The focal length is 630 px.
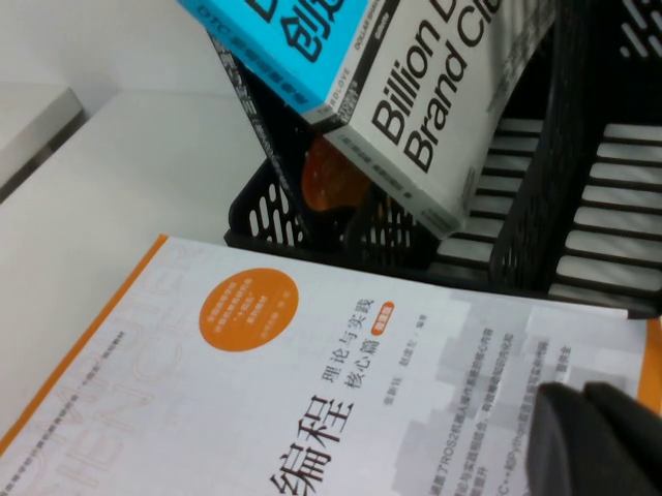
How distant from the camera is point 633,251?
15.56 inches

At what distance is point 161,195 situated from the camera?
55.1 cm

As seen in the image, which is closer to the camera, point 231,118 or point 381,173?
point 381,173

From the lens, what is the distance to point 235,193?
0.529 meters

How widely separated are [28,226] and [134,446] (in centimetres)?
37.2

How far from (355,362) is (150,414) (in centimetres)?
9.2

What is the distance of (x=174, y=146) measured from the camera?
0.596 metres

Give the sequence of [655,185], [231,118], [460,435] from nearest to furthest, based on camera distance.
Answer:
[460,435] < [655,185] < [231,118]

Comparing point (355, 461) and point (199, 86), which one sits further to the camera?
point (199, 86)

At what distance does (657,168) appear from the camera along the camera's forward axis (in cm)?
43.4

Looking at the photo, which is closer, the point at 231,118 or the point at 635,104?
the point at 635,104

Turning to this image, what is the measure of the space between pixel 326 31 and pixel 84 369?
0.622 ft

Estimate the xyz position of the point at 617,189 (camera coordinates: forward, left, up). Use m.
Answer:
(0.430, -0.196, 0.049)

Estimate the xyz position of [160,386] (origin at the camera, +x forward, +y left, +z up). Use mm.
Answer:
(280, 75, -56)

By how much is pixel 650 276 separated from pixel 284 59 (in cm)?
26.5

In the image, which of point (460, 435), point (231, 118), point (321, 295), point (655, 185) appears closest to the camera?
point (460, 435)

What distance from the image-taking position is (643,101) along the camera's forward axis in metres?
0.455

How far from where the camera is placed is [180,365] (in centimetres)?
28.5

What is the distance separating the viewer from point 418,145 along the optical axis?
31.2 centimetres

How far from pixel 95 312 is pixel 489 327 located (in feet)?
1.078

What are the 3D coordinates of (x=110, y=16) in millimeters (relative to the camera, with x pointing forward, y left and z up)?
(637, 220, 248)

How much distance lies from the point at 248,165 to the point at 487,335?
34.3 cm

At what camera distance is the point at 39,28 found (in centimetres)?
69.2
